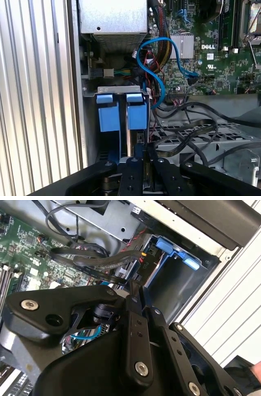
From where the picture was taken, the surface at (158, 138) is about 10.4in away.
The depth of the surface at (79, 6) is 5.6in.
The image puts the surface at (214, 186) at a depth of 3.2in.
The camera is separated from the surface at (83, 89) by 6.2in.
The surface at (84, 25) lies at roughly 5.7in from the camera.
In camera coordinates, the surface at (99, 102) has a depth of 6.5in.
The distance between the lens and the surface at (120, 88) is 6.6in.
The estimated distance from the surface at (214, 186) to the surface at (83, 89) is 5.1in.
